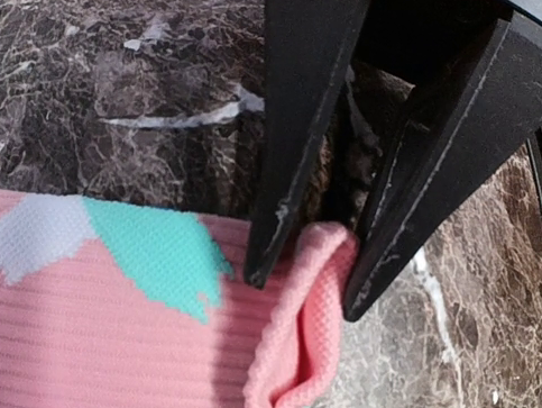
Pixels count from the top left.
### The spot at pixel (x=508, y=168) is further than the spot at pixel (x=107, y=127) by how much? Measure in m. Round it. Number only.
0.04

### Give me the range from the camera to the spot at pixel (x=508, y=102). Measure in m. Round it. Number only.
0.06

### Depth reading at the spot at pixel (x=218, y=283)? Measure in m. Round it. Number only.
0.10

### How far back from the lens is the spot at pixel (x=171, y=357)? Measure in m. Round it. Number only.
0.09

